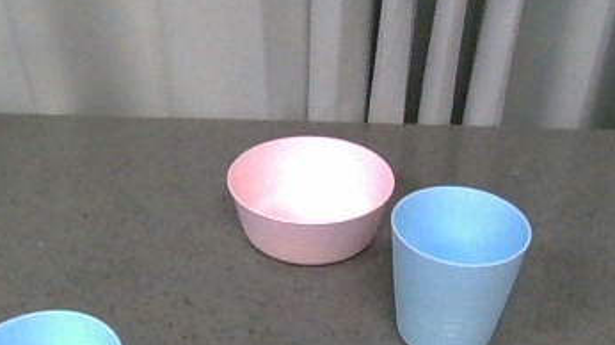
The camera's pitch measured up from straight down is 61°.
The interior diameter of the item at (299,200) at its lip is 0.112 m.
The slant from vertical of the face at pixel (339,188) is 37°.
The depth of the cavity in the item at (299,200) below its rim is 0.043 m.
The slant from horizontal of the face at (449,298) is 80°.
